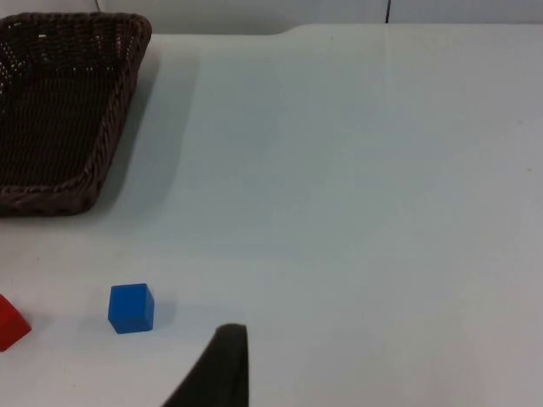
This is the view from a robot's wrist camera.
**what depth is the basket at (x=114, y=108) at
(a) 21.2 in
(b) 7.4 in
(c) 14.9 in
(d) 10.5 in**
a

**what depth is the small blue block at (x=132, y=307) at
(a) 107.5 in
(b) 16.3 in
(c) 57.4 in
(d) 30.6 in**
b

**what depth is the spot at pixel (x=507, y=46) at
(a) 18.4 in
(b) 26.8 in
(c) 12.6 in
(d) 8.7 in**
b

**what depth is the spot at pixel (x=249, y=317) at
(a) 11.3 in
(b) 17.2 in
(c) 7.5 in**
b

**what depth is the spot at pixel (x=45, y=68) at
(a) 26.2 in
(b) 12.0 in**
a

**what depth is the spot at pixel (x=341, y=361) at
(a) 16.0 in
(b) 65.9 in
(c) 32.5 in**
a

**distance from camera to the spot at pixel (x=386, y=260)?
(a) 18.5 in
(b) 8.5 in
(c) 12.5 in**
a

